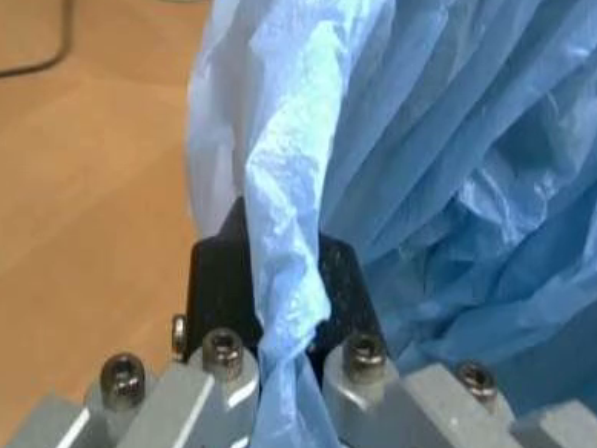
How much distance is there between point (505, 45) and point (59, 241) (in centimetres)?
45.1

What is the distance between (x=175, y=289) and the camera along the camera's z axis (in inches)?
19.40

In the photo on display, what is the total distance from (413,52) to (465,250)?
0.08m

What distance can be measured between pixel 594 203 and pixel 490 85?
50 millimetres

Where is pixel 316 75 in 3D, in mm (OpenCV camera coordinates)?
(3, -22, 101)

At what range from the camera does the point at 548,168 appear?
0.19 m

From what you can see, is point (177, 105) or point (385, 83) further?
point (177, 105)

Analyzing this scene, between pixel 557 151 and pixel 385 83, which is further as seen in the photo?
pixel 557 151

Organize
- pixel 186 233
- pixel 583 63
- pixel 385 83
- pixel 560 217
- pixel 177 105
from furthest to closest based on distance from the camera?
1. pixel 177 105
2. pixel 186 233
3. pixel 560 217
4. pixel 583 63
5. pixel 385 83

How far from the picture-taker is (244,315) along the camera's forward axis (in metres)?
0.10

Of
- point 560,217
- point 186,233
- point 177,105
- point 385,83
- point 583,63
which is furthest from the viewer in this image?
point 177,105

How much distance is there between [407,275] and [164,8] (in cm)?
63.0

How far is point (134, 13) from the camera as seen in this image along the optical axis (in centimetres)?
71.0

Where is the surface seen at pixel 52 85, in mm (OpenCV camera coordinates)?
(-314, -134, 597)

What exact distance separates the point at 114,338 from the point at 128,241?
0.291 feet

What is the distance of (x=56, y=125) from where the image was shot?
564 millimetres

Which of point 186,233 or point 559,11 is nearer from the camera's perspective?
point 559,11

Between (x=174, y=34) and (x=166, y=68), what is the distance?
0.201 feet

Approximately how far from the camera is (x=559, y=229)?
194 mm

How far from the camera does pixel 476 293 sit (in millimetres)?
206

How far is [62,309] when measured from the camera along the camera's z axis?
1.476 feet

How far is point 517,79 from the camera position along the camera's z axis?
17.3 cm

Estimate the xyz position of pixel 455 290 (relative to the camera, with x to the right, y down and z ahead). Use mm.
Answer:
(61, 20, 208)
